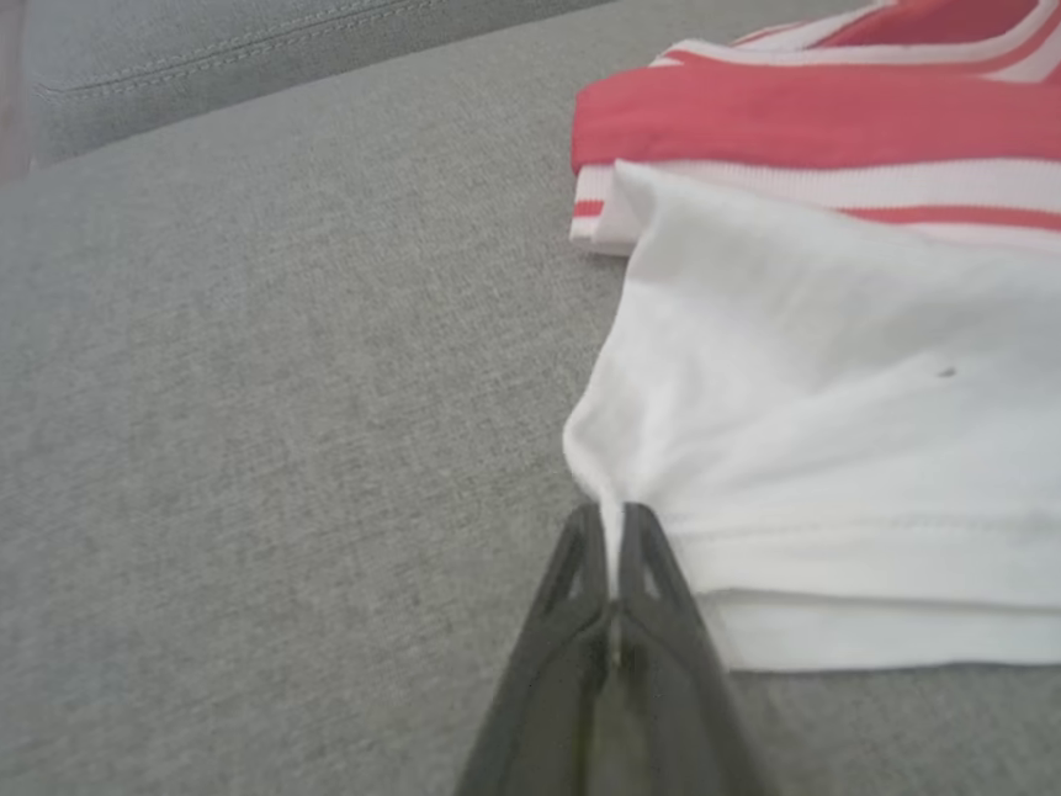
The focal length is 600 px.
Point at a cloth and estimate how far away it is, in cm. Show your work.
Location: (991, 454)
Edge pixels: (950, 660), (1037, 255)
Span in the image = √((1037 - 950)² + (660 - 255)²) = 414 px
Physical span ≈ 6.7 cm
Distance from the camera = focal length · physical span / span in the image = 600 · 6.7 / 414 = 9.7 cm
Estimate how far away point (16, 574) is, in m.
0.10
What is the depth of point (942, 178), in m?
0.11
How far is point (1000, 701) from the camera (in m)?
0.09
